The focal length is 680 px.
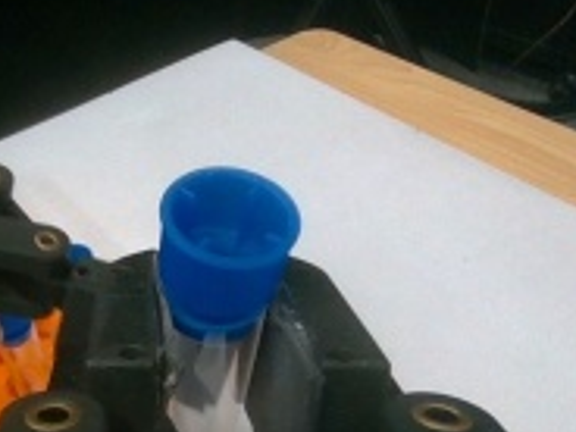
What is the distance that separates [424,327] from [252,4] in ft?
4.199

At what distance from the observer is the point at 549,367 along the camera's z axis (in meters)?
0.337

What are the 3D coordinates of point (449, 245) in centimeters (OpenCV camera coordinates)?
(8.5, 1.7, 40.1)

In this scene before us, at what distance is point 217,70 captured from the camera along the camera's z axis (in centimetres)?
56.7

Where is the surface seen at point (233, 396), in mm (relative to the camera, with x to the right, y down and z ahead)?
(-7, 23, 86)

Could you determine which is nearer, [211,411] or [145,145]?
[211,411]

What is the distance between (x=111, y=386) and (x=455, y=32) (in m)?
1.642

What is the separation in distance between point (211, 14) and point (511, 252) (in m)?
1.149

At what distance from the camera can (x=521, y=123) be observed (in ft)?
1.752

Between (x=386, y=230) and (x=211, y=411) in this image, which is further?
(x=386, y=230)

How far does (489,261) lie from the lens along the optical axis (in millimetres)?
393

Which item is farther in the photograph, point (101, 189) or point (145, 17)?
point (145, 17)

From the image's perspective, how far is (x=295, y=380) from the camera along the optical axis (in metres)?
0.079

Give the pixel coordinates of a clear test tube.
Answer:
[214, 355]

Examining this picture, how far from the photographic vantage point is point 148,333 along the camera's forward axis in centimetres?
7.6

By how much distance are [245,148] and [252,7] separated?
1.120 meters

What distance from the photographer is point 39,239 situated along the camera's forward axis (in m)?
0.139

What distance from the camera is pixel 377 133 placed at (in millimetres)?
491
